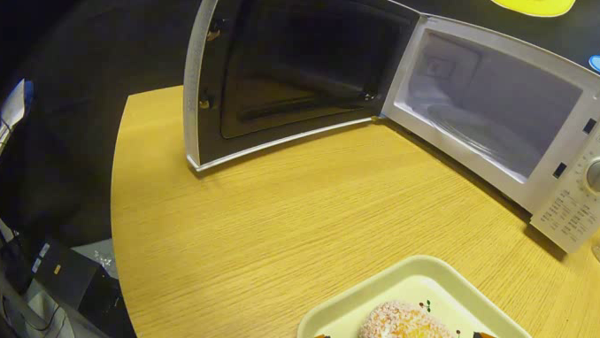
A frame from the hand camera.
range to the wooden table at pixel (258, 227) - 23.7 cm
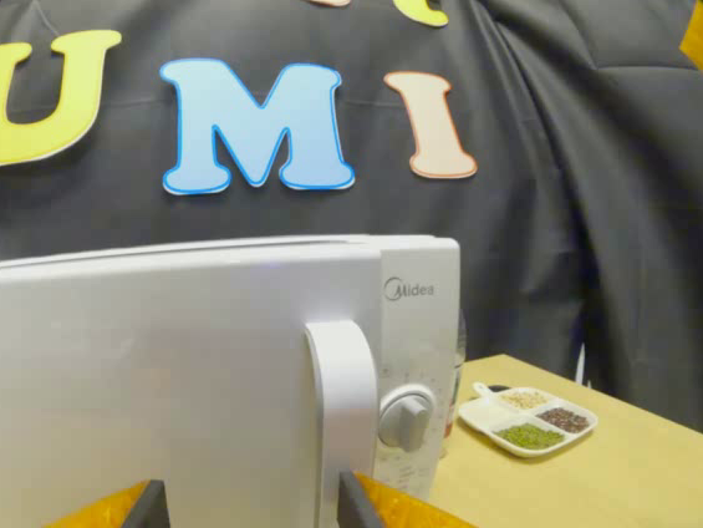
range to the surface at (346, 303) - 16.7 cm
